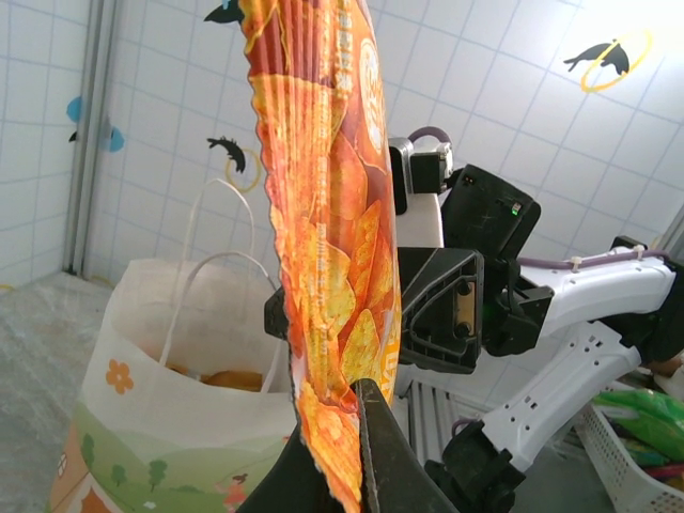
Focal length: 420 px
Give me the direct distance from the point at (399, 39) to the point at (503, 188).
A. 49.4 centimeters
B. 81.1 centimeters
A
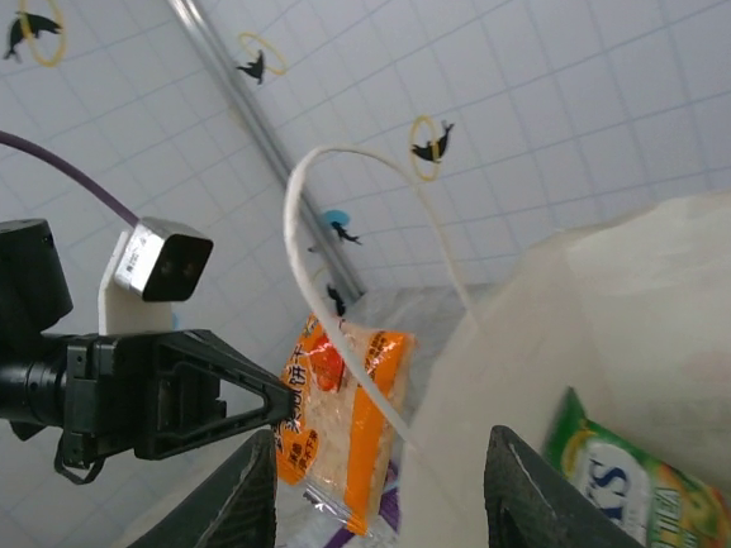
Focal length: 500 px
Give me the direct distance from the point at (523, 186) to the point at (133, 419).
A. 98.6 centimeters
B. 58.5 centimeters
B
